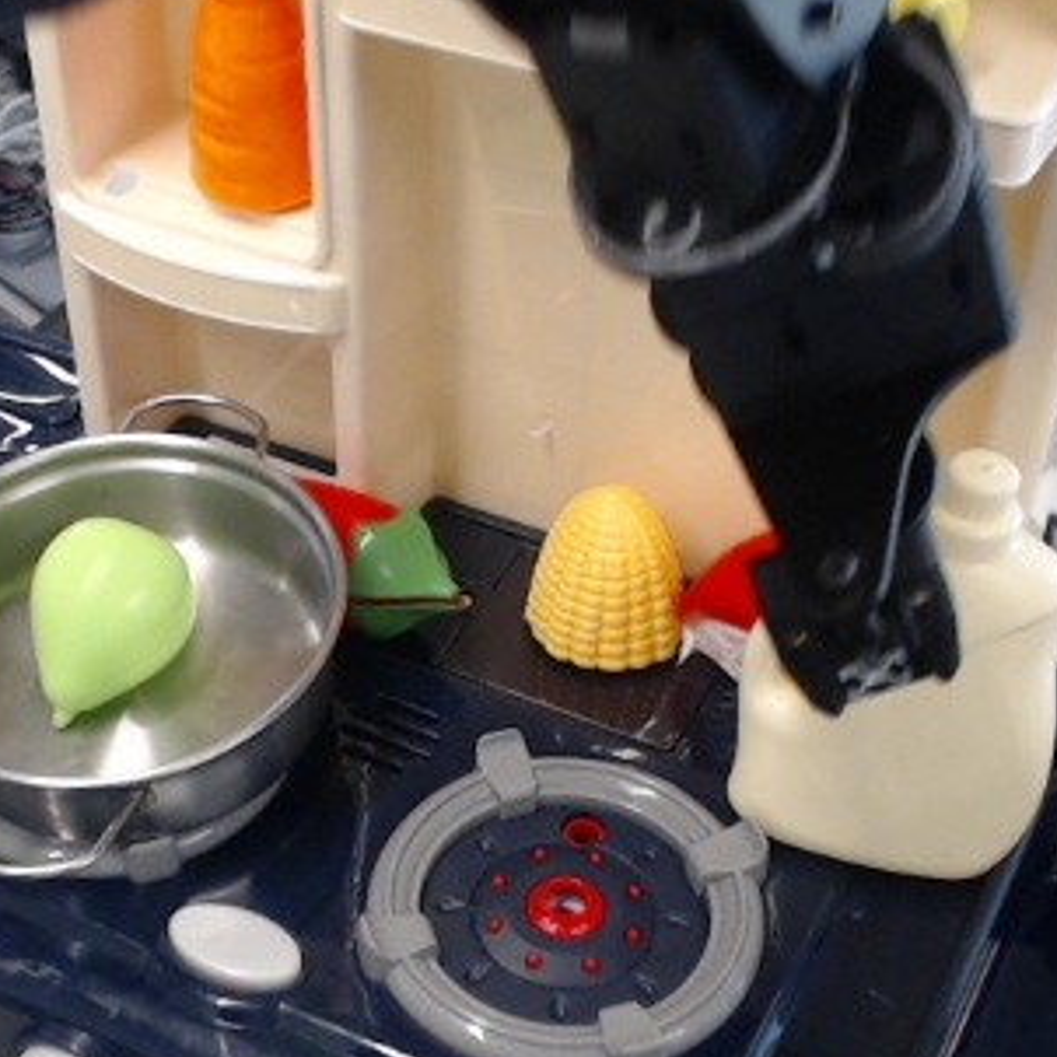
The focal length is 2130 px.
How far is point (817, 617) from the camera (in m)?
0.33
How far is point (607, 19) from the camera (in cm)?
26.5
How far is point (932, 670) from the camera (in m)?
0.37
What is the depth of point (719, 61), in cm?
26.3
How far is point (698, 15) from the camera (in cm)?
26.0
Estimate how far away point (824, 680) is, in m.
0.35
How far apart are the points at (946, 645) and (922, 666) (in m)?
0.02
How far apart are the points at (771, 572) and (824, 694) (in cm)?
3.3
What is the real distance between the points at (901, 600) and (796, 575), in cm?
2.5
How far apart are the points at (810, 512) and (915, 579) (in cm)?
2.1
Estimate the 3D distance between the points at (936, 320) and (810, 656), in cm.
5.7
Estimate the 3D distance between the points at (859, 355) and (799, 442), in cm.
1.6
